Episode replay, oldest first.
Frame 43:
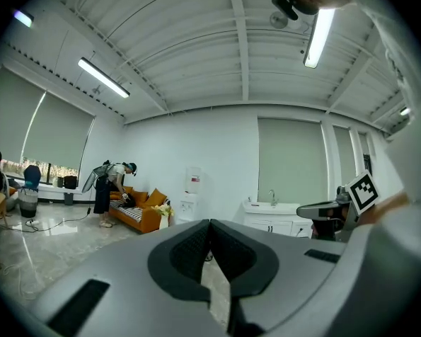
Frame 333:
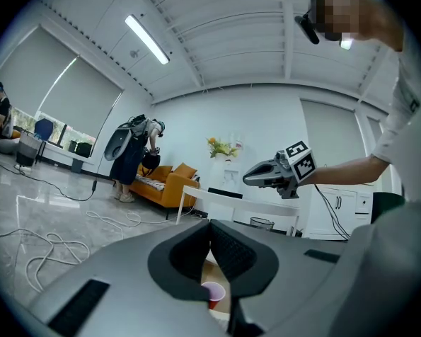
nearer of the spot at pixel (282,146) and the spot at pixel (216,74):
spot at pixel (282,146)
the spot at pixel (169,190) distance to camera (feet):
4
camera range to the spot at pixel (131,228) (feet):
2
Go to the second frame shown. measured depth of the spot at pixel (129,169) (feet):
4
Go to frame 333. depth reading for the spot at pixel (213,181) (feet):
2
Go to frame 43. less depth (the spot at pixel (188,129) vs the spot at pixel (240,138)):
spot at pixel (240,138)
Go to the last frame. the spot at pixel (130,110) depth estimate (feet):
8
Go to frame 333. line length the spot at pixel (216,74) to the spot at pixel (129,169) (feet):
8
